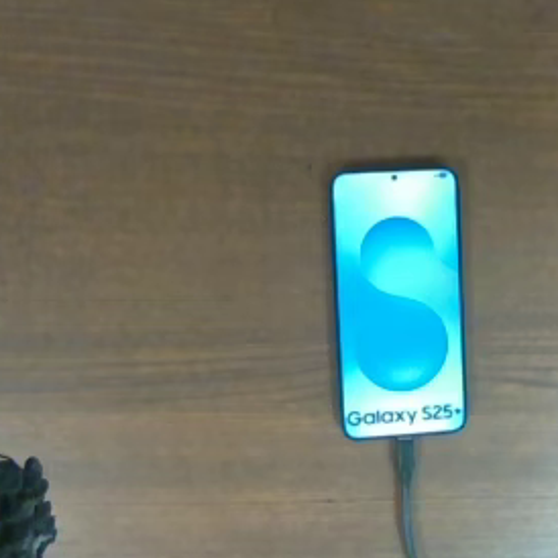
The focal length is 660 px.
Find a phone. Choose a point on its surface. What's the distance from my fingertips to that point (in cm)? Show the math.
Where the fingertips would meet: at (354, 504), depth: about 9.5 cm
Phone: at (398, 286), depth: about 38.9 cm
Ahead = object depth - fingertip depth = 38.9 - 9.5 = 29.4 cm
Right of the fingertips: about 2.2 cm
Down from the fingertips: about -2.4 cm
Straight-line distance = sqrt(ahead^2 + right^2 + down^2) = sqrt(29.4^2 + 2.2^2 + (-2.4)^2) = 29.6 cm
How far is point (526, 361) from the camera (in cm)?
41.0
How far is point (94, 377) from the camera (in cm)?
38.1
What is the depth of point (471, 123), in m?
0.397
